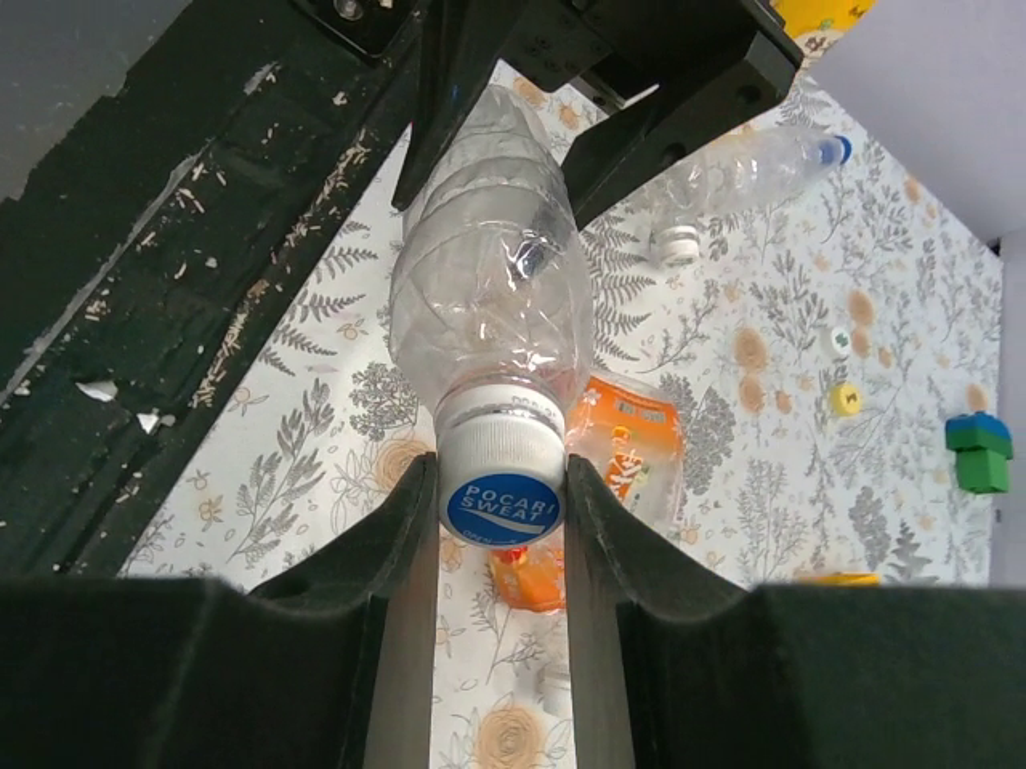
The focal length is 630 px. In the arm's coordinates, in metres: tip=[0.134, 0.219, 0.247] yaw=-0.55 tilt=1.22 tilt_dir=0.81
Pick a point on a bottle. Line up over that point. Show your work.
Bottle: pixel (489, 343)
Spot straight below the gripper: (308, 532)
Offset right in the image ≈ -0.004 m
Offset up in the image ≈ 0.033 m
Image right, in the arm's axes = (cos(yaw), sin(yaw)) = (cos(-0.55), sin(-0.55)) = (0.853, -0.523)
Image up, in the arm's axes = (-sin(yaw), cos(yaw)) = (0.523, 0.853)
Move = offset right × image right + offset up × image up = -0.004 × (0.853, -0.523) + 0.033 × (0.523, 0.853) = (0.014, 0.030) m
Goal = tip + move = (0.134, 0.219) + (0.014, 0.030) = (0.148, 0.249) m
Distance to move = √(0.014² + 0.030²) = 0.033 m
Lined up before the move (within 0.02 m)? 0.033 ≥ 0.02, so no
